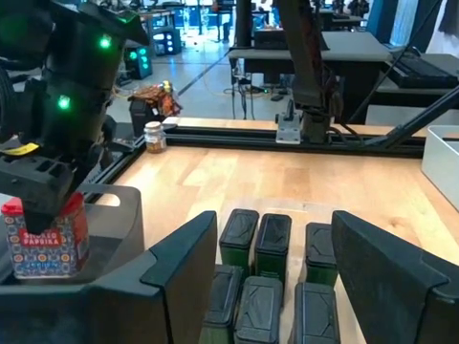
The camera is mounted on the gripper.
How far ahead of the fingertips, along the approach axis, is the container at (x=256, y=328)? In metres, please. Format: JSON
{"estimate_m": 0.07}
Identify whether the end effector should move up or down in the wrist image to point at the container at (x=256, y=328). Format: JSON
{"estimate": "down"}
